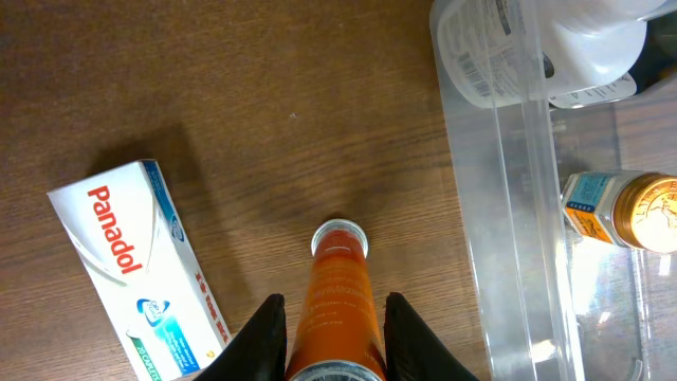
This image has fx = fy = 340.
In the camera's view, which way would the gold-lidded jar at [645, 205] need to slide to line up with the orange tube: left or right?
Options: left | right
left
Looking from the camera, on which side of the orange tube would you fail to find the gold-lidded jar, left or right?
Options: right | left
left
